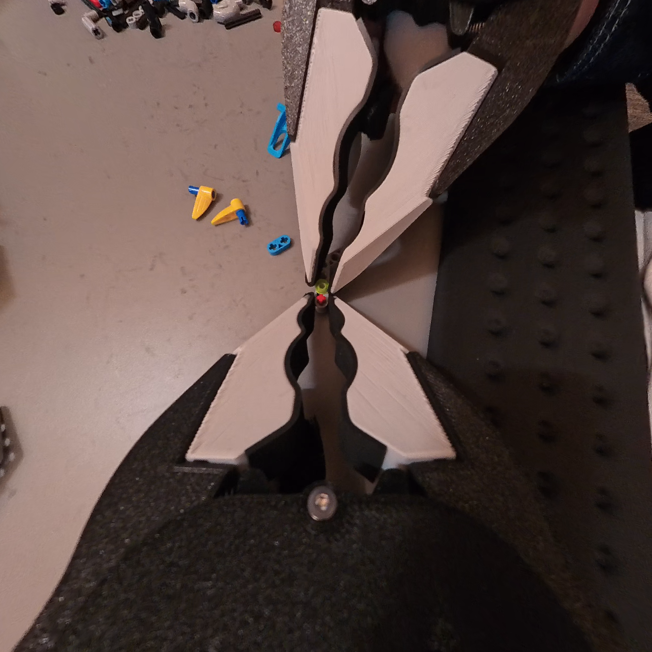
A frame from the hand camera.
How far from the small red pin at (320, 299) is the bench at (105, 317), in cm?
13 cm
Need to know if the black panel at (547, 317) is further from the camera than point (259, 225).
No
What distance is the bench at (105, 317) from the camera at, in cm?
16 cm
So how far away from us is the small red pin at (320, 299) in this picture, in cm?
15 cm
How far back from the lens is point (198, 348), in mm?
153 mm
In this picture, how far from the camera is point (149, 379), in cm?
15 cm
